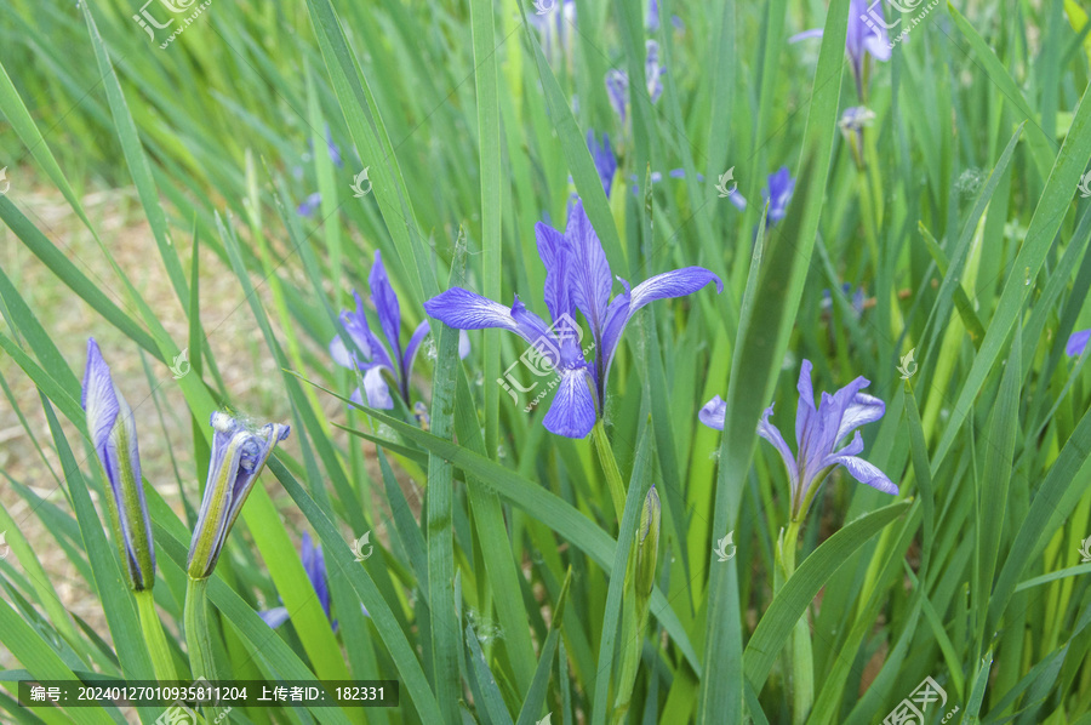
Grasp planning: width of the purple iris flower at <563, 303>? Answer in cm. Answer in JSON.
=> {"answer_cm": 6.4}
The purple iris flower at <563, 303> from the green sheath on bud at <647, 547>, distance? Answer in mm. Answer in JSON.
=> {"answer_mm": 63}
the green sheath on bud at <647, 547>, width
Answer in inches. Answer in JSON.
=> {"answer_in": 0.2}
